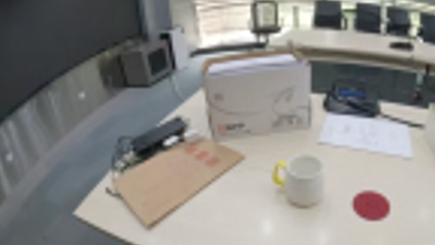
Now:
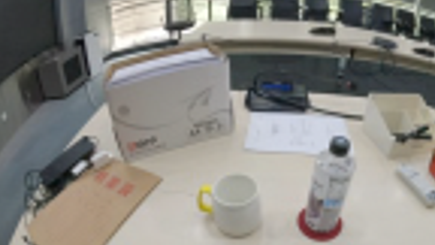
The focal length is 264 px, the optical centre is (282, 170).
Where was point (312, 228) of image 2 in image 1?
[365, 209]
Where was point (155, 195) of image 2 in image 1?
[237, 168]
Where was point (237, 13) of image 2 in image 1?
[322, 22]
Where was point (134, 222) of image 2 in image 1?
[216, 186]
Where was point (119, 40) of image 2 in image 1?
[205, 38]
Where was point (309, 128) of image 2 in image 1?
[376, 131]
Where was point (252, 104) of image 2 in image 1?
[329, 106]
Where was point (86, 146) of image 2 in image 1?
[178, 125]
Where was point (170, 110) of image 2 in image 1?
[258, 102]
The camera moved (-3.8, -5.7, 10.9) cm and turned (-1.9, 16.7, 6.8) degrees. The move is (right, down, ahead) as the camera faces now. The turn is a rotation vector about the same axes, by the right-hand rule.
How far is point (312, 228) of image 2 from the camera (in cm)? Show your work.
In image 1: (365, 209)
Lens distortion: small
Without the rotation = (365, 209) rotated by (1.9, -16.7, -6.8) degrees = (289, 193)
Shift in y = 193 − 228 = -35 px
Pixels from centre = 193 − 170 = 23 px
Depth = (focal length × move down − pixels from centre × move ahead) / shift = (264 × (-5.7) − 23 × 10.9) / (-35) = (-1504.8 − 250.7) / (-35) = -1755.5 / (-35) = 50.2 cm
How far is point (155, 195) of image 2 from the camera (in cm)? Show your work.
In image 1: (237, 168)
Lens distortion: too large to triangulate
Estimated depth ≈ 54.3 cm
